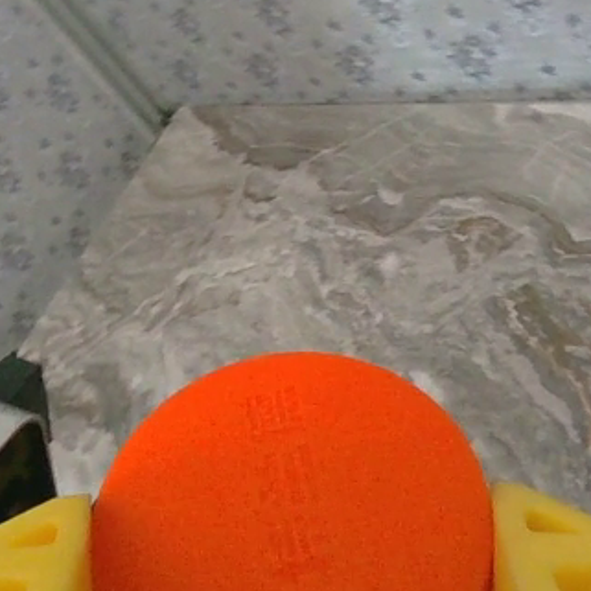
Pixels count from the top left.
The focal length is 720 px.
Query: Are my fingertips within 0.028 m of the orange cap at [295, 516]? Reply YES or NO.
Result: YES.
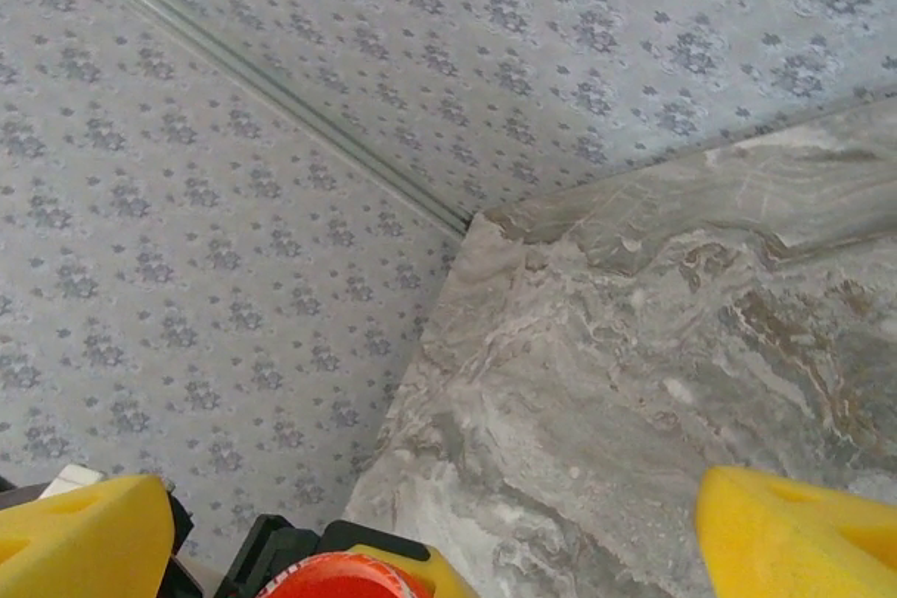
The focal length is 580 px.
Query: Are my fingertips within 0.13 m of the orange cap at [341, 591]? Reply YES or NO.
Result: YES.
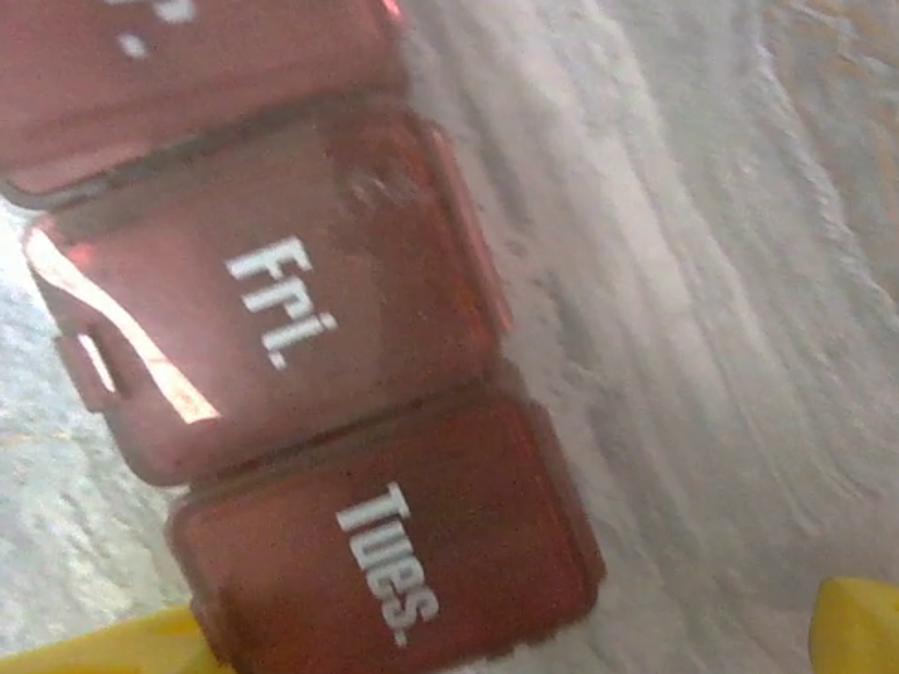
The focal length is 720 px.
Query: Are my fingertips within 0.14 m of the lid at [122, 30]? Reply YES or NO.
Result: YES.
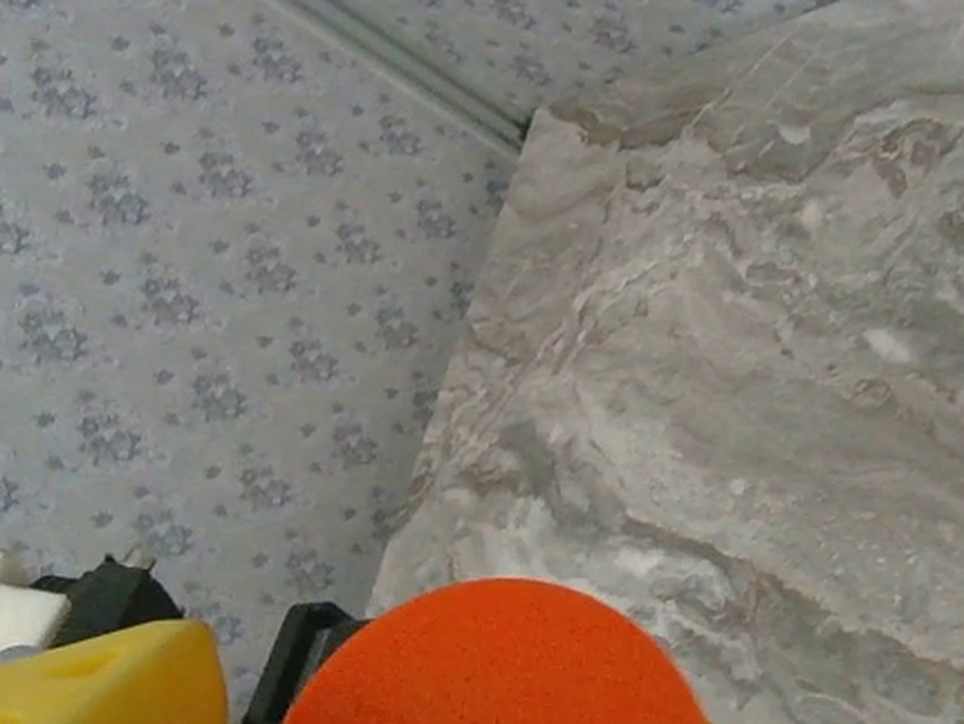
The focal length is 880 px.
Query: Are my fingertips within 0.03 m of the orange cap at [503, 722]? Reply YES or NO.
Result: YES.
